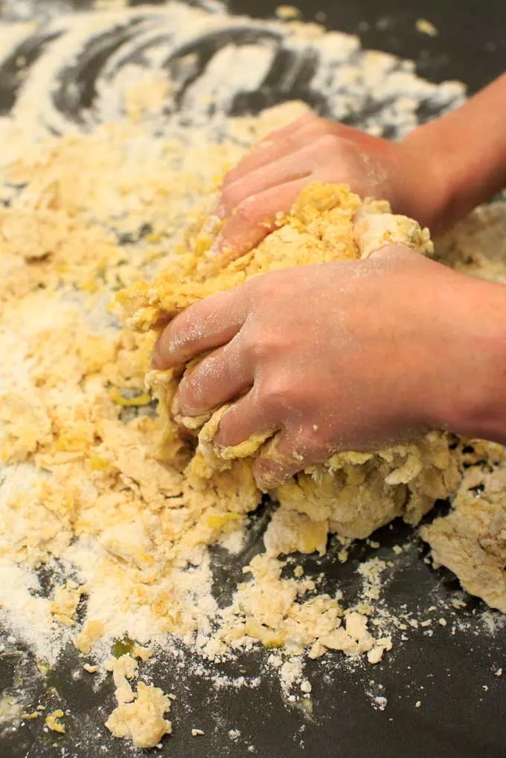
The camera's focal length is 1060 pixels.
| sensor-to-surface at column 260, row 94 distance | 74.3 centimetres |
| range to the surface at column 452, row 333 | 44.3 centimetres |
| farthest of the surface at column 356, row 74 and the dough crumb at column 142, row 717 | The surface at column 356, row 74 |
| depth at the dough at column 343, row 474 | 52.5 centimetres |
| distance the surface at column 480, row 46 to the dough crumb at column 142, row 717 | 54.1 centimetres |
| lens-to-surface at column 480, row 46 distance | 77.9 centimetres |
